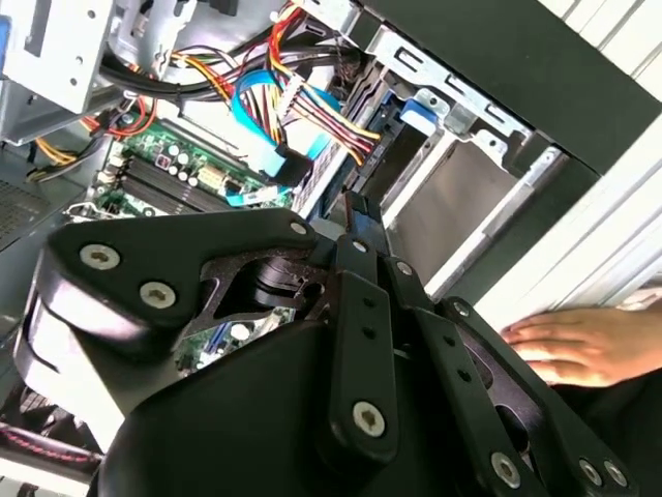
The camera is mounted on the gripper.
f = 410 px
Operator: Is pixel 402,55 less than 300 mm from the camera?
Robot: Yes
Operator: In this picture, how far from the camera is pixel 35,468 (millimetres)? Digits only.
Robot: 310
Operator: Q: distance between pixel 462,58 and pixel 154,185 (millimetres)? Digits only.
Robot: 283
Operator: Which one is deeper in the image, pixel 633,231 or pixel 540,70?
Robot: pixel 633,231
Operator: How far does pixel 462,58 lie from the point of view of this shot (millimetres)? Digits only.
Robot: 164
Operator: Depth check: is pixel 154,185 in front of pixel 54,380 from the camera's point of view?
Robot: No
